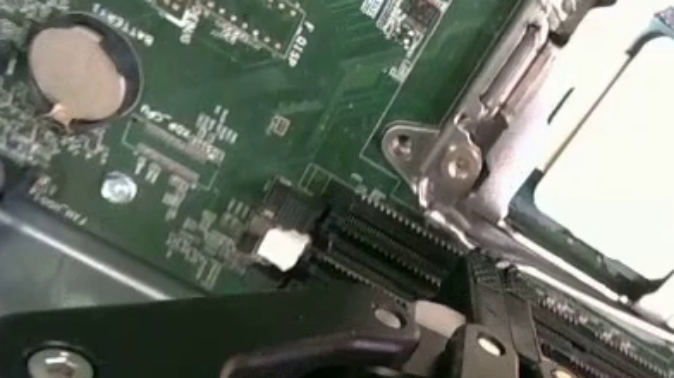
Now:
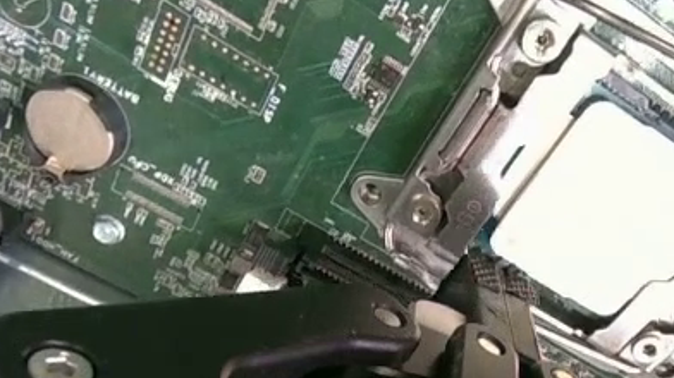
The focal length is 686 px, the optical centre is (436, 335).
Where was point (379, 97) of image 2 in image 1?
[415, 36]
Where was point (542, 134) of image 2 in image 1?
[594, 76]
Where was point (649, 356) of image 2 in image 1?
out of view
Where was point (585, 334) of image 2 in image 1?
[630, 300]
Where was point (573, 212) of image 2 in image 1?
[624, 163]
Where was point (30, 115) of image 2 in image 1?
[34, 58]
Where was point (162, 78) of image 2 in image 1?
[178, 16]
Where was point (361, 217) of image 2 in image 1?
[392, 172]
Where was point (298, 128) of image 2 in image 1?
[325, 72]
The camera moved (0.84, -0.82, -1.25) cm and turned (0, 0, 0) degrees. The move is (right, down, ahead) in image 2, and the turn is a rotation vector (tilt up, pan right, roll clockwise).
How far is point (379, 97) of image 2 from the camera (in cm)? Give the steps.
In image 1: (415, 36)
Lens distortion: small
With the camera's turn undone = (415, 36) rotated by (0, 0, 0) degrees = (415, 36)
Shift in y = 36 - 97 = -61 px
Pixels from centre = 36 - 335 = -299 px
Depth = (focal length * move down - pixels from centre * move ahead) / shift = (686 * (-0.82) - (-299) * (-1.25)) / (-61) = (-562.52 - 373.75) / (-61) = -936.27 / (-61) = 15.3 cm
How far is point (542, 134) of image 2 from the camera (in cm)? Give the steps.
In image 1: (594, 76)
Lens distortion: small
With the camera's turn undone = (594, 76) rotated by (0, 0, 0) degrees = (594, 76)
Shift in y = 76 - 134 = -58 px
Pixels from centre = 76 - 335 = -259 px
Depth = (focal length * move down - pixels from centre * move ahead) / shift = (686 * (-0.82) - (-259) * (-1.25)) / (-58) = (-562.52 - 323.75) / (-58) = -886.27 / (-58) = 15.3 cm
